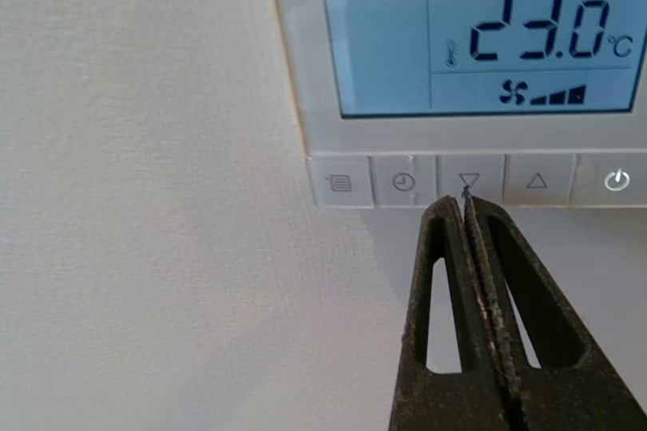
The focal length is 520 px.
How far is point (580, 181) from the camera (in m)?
0.122
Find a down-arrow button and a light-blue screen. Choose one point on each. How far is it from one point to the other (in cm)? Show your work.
Down-arrow button: pixel (474, 170), depth: about 12.4 cm
Light-blue screen: pixel (486, 28), depth: about 10.5 cm
Difference in the image plane: about 2.7 cm
Depth difference = 12.4 - 10.5 = 1.9 cm
Straight-line distance = sqrt(difference in the image plane^2 + depth difference^2) = sqrt(2.7^2 + 1.9^2) = 3.3 cm
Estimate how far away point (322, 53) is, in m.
0.111
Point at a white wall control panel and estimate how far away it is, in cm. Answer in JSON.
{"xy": [490, 140], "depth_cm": 11.9}
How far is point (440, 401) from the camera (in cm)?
7.5
